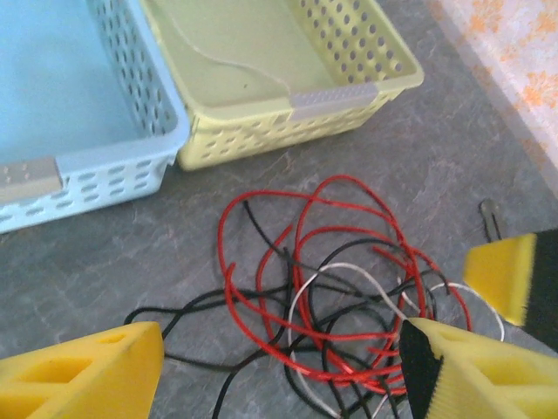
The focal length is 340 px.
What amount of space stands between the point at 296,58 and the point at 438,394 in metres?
0.344

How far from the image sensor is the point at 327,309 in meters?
0.260

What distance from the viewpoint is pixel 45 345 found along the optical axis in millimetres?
188

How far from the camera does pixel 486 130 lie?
0.447 meters

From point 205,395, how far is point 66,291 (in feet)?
0.341

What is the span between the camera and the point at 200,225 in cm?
24.9

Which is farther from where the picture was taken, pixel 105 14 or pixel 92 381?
pixel 105 14

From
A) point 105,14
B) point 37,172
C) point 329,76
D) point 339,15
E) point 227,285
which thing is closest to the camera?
point 37,172

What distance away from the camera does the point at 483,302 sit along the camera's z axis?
324 mm

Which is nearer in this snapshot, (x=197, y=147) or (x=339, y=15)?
(x=197, y=147)

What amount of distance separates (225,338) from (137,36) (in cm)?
19.3

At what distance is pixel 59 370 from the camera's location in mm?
73

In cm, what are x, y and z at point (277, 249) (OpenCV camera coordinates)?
(0.2, 2.9, 26.0)

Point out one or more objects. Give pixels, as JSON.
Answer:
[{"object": "cables", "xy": [331, 288]}]

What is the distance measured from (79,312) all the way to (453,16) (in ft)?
2.148

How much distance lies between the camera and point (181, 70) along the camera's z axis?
0.293m

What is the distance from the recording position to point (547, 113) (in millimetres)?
484

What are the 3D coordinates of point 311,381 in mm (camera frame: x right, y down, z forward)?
(25, 118, 234)
